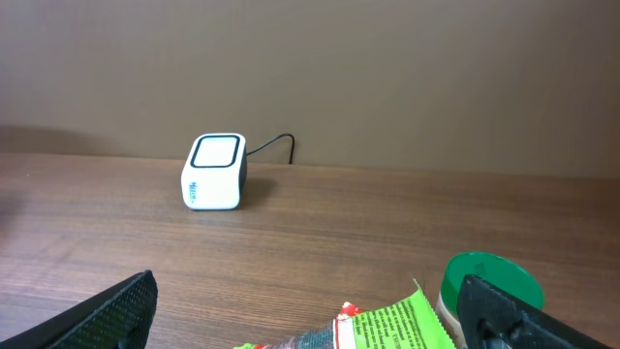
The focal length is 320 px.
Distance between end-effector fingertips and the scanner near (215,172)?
I'd put it at 0.414 m.

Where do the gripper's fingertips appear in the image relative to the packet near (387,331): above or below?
The gripper's fingertips appear above the packet near (387,331) in the image.

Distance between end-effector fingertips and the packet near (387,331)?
I'd put it at 0.171 m.

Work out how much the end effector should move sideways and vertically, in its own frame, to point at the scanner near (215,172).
Move the gripper 0.143 m left and 0.126 m down.

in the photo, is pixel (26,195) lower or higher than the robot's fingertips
In the photo, pixel (26,195) appears higher than the robot's fingertips.

